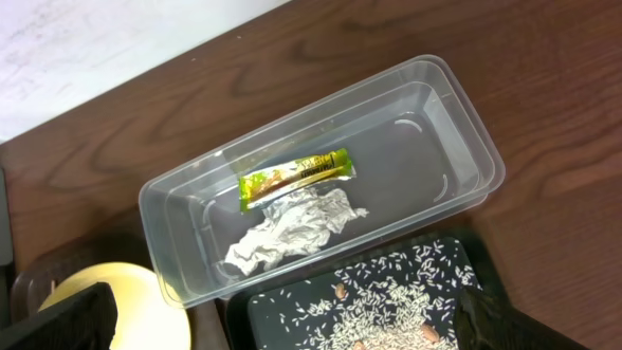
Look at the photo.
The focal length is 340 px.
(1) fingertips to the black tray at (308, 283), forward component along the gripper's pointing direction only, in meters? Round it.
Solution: 0.24 m
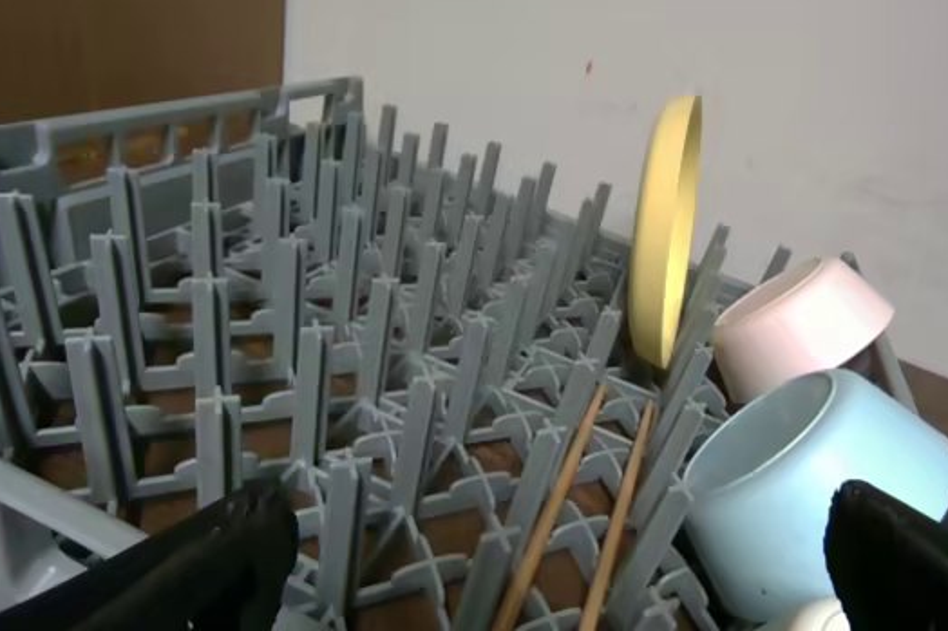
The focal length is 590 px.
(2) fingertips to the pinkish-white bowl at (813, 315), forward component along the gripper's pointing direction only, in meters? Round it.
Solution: 0.23 m
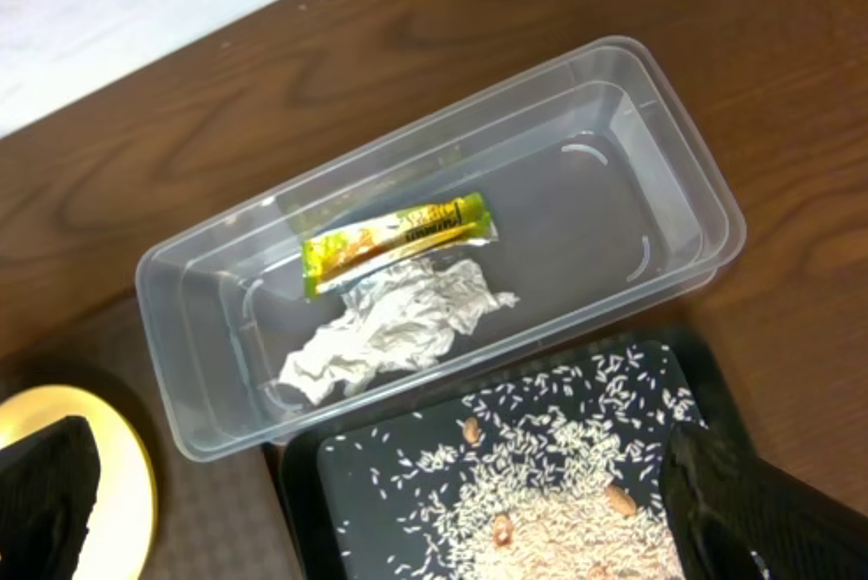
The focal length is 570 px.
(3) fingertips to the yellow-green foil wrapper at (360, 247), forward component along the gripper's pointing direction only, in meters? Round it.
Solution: 0.29 m
